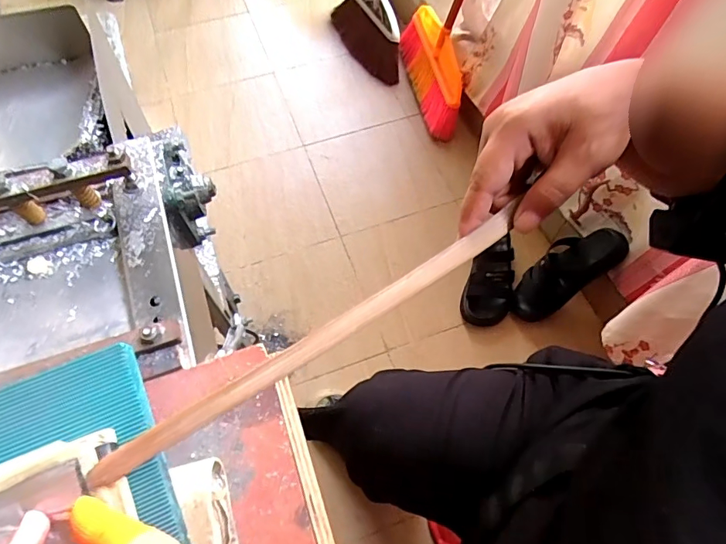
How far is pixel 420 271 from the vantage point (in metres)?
0.270

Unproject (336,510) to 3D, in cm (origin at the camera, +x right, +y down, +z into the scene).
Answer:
(-4.9, 44.3, 85.1)

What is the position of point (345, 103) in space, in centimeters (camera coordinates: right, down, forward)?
(-5.2, -49.4, 134.3)

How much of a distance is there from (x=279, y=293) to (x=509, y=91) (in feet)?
2.305

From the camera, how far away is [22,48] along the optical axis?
0.613 meters

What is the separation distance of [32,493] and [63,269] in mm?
221

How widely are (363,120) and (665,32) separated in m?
0.785

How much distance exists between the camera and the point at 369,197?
3.907 feet

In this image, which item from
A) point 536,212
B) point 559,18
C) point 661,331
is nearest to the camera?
point 536,212

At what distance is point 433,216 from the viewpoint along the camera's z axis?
1173 millimetres

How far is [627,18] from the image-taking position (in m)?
0.781

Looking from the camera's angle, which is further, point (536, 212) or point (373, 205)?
point (373, 205)

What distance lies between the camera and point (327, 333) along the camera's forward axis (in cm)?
25.8

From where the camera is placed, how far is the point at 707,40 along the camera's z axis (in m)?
0.679

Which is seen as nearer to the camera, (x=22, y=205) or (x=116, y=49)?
(x=22, y=205)

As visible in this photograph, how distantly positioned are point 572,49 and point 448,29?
1.269 feet

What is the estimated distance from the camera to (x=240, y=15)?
1.577 metres

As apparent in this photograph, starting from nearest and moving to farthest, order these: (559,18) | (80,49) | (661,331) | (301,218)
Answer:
(80,49) → (661,331) → (559,18) → (301,218)

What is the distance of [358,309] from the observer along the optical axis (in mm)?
262

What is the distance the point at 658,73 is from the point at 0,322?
929mm

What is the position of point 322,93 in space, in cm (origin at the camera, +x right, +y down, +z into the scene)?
(-11.9, -53.0, 135.5)

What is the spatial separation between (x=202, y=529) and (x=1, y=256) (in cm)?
30.9

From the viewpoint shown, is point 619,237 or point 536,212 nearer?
point 536,212
